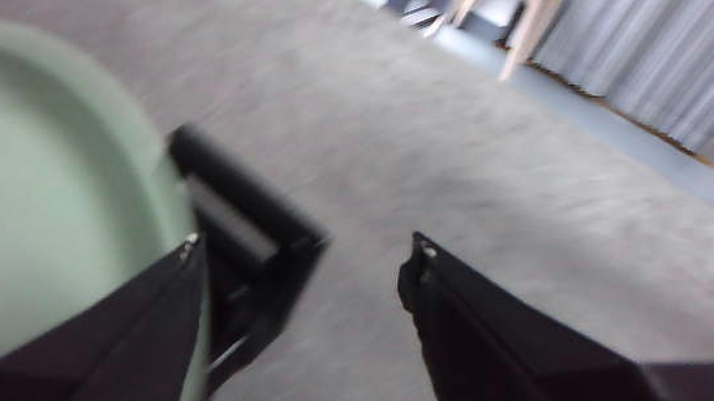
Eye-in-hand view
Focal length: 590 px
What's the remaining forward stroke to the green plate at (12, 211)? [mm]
Estimated 102 mm.
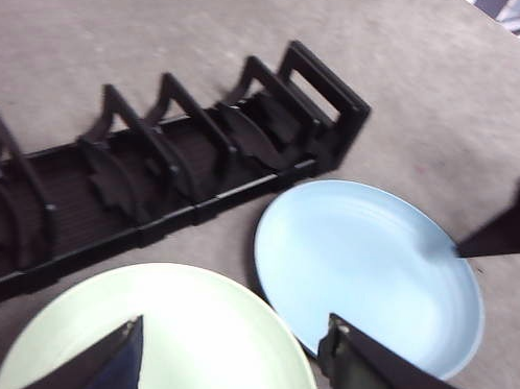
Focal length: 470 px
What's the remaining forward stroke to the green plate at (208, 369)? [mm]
Estimated 166 mm.
